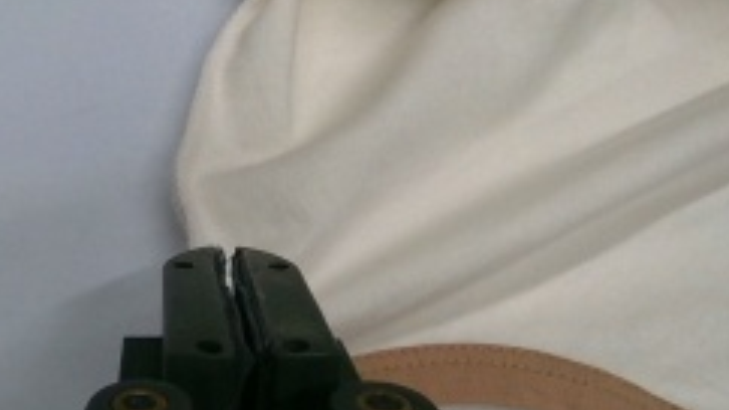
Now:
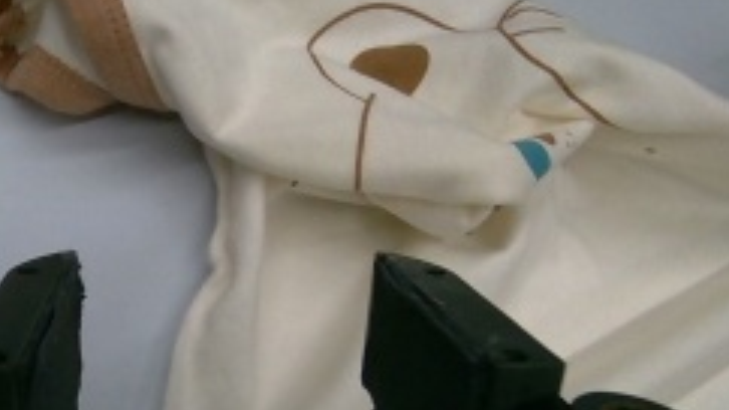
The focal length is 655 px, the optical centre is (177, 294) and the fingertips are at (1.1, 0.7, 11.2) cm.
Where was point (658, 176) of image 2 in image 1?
out of view
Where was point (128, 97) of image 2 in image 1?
out of view
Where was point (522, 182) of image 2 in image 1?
out of view
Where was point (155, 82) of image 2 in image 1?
out of view
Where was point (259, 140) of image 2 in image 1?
out of view
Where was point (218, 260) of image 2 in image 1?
out of view
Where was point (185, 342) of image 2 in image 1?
[216, 60]
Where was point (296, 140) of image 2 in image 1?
out of view
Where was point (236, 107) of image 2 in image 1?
out of view
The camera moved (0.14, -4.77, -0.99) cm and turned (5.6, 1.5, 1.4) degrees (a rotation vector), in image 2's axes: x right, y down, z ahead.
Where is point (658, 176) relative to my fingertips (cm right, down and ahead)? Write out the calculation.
Match in image 1: out of view, so can't triangulate
Depth ≈ 21.2 cm
Right of the camera ≈ 15.8 cm
Down from the camera ≈ -3.9 cm
From the fingertips = (right, down, depth) − fingertips = (15.8, -3.9, 21.2) − (1.1, 0.7, 11.2) = (14.7, -4.6, 10.0) cm
Between the fingers? no
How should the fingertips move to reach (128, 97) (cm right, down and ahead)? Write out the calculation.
Match in image 1: out of view, so can't triangulate
Depth ≈ 16.6 cm
Right of the camera = (x − centre x) × depth / focal length = (128 − 177) × 16.6 / 655 = -1.2 cm
Down from the camera = (y − centre y) × depth / focal length = (97 − 294) × 16.6 / 655 = -5.0 cm
From the fingertips = (right, down, depth) − fingertips = (-1.2, -5.0, 16.6) − (1.1, 0.7, 11.2) = (-2.3, -5.7, 5.4) cm
Between the fingers? no
